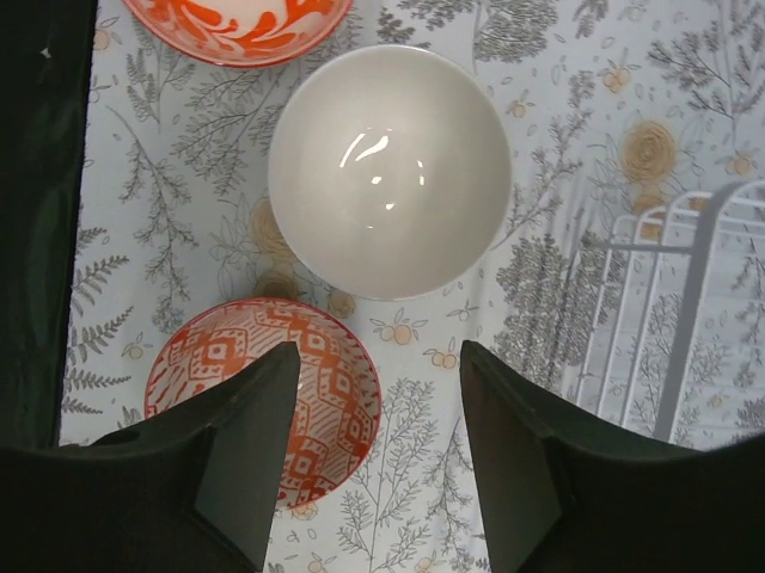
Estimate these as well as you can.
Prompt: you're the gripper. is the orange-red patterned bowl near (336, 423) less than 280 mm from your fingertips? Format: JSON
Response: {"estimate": true}

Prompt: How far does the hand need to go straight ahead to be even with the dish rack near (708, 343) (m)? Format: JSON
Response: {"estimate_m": 0.11}

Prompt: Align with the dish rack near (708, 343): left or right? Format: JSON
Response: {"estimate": "right"}

